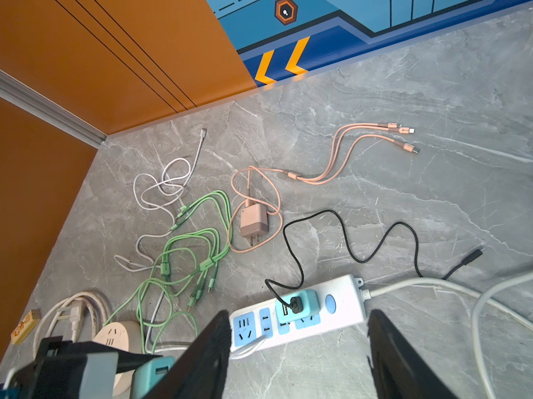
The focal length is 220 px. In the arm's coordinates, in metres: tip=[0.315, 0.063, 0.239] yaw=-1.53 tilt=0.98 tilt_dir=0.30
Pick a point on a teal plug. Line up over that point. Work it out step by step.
Teal plug: at (305, 298)
Going straight down, the gripper lands at: (361, 319)
Error right in the image ~ -0.052 m
Error up in the image ~ 0.019 m
Image right, in the arm's axes = (cos(yaw), sin(yaw)) = (cos(-1.53), sin(-1.53)) = (0.041, -0.999)
Image up, in the arm's axes = (-sin(yaw), cos(yaw)) = (0.999, 0.041)
Move = error right * image right + error up * image up = -0.052 * (0.041, -0.999) + 0.019 * (0.999, 0.041) = (0.017, 0.053) m
New position = tip + move = (0.315, 0.063) + (0.017, 0.053) = (0.332, 0.116) m
Length of the move = sqrt(0.017**2 + 0.053**2) = 0.056 m
Lined up already (within 0.02 m)? 0.056 >= 0.02, so no
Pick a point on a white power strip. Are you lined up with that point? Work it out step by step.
White power strip: at (254, 320)
Going straight down, the gripper lands at: (361, 319)
Error right in the image ~ -0.142 m
Error up in the image ~ -0.003 m
Image right, in the arm's axes = (cos(yaw), sin(yaw)) = (cos(-1.53), sin(-1.53)) = (0.041, -0.999)
Image up, in the arm's axes = (-sin(yaw), cos(yaw)) = (0.999, 0.041)
Move = error right * image right + error up * image up = -0.142 * (0.041, -0.999) + (-0.003) * (0.999, 0.041) = (-0.009, 0.142) m
New position = tip + move = (0.315, 0.063) + (-0.009, 0.142) = (0.306, 0.205) m
Length of the move = sqrt((-0.009)**2 + 0.142**2) = 0.142 m
Lined up (within 0.02 m)? 0.142 >= 0.02, so no
